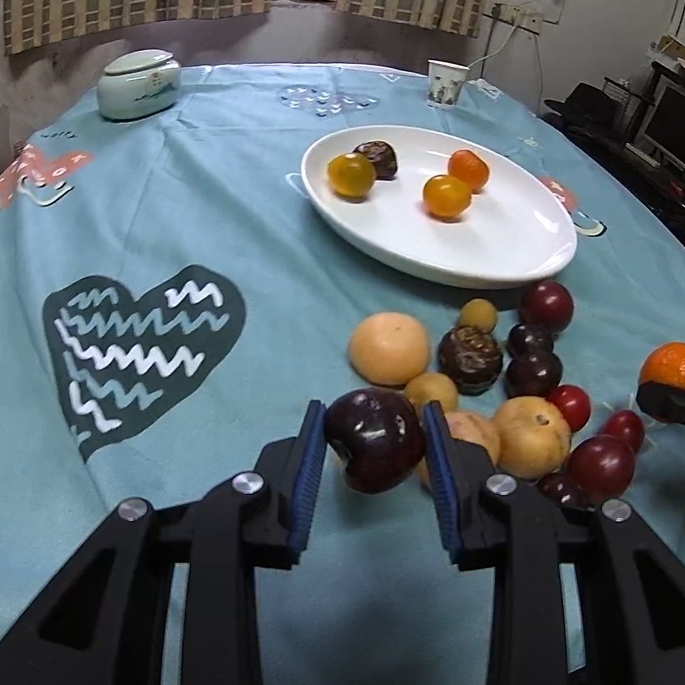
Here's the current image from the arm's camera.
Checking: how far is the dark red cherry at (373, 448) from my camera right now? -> 10.4 centimetres.
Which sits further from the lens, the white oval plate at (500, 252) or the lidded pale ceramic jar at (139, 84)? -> The lidded pale ceramic jar.
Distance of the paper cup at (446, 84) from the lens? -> 57.4 centimetres.
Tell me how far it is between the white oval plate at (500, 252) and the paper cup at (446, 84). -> 42.2 centimetres.
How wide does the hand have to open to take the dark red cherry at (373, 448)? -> 2.6 centimetres.
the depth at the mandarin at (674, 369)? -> 16.3 centimetres.
